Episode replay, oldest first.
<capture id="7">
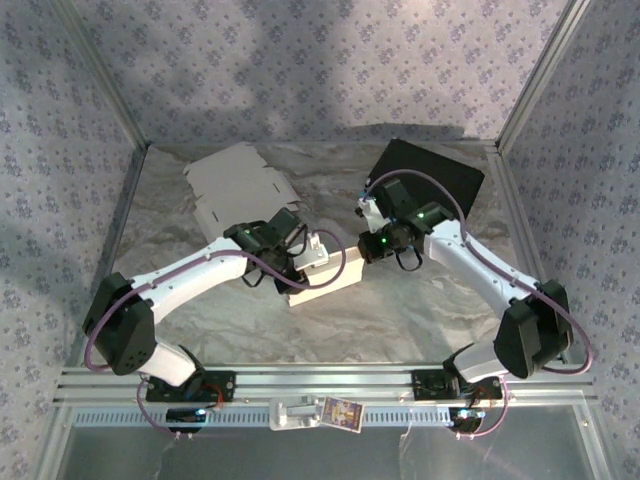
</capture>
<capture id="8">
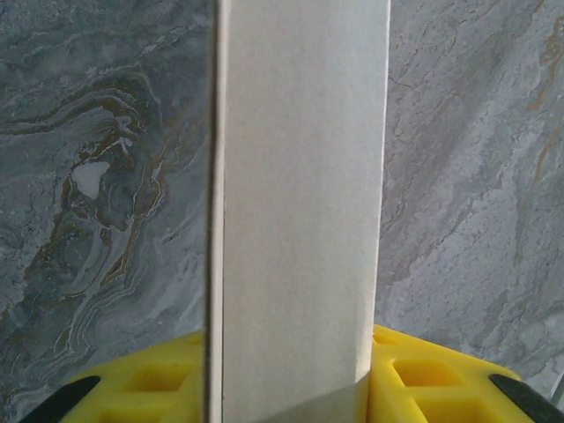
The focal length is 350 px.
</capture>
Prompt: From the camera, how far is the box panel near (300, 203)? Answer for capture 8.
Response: The camera sees the box panel near (300, 203) at a depth of 6.4 cm.

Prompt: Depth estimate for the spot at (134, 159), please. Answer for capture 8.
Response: In camera coordinates, the spot at (134, 159) has a depth of 18.9 cm.

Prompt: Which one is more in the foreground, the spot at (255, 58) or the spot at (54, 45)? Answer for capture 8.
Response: Between the spot at (255, 58) and the spot at (54, 45), the one more in the foreground is the spot at (255, 58).

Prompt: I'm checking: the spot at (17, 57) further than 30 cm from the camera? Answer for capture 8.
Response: no

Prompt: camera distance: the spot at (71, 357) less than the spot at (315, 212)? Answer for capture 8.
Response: no

